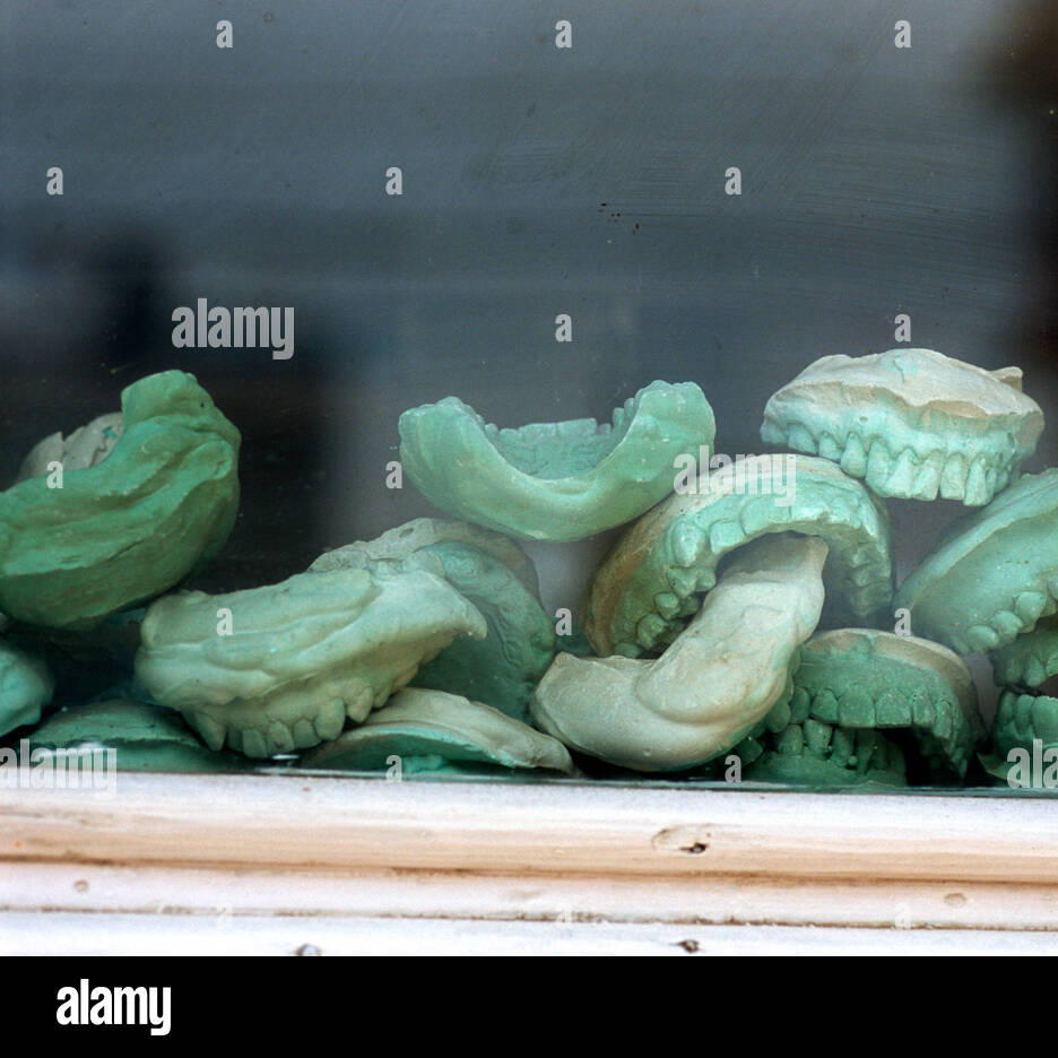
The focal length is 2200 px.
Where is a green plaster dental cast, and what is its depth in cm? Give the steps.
Position in the image: (297, 655)
Opposite edges: (145, 684), (479, 613)
Size in pixels = sqrt((479 - 145)**2 + (684 - 613)**2) = 341 px
Actual size ~ 6.6 cm
Distance = focal length * actual size / size in pixels = 2200 * 6.6 / 341 = 42.6 cm
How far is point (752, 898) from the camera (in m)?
0.402
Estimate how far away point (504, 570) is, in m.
0.459
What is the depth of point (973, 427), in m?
0.466
